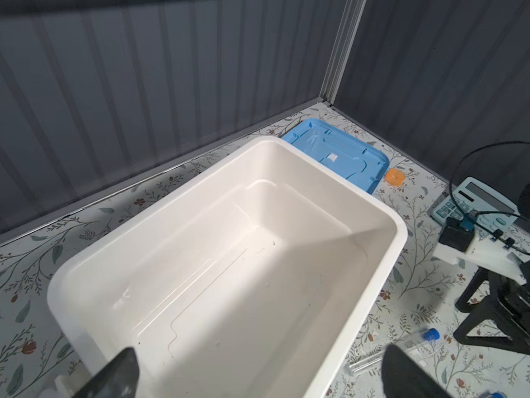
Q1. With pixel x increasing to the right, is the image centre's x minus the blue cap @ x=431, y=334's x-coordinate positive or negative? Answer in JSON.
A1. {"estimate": "negative"}

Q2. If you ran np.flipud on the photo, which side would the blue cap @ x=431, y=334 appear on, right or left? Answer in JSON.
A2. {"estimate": "right"}

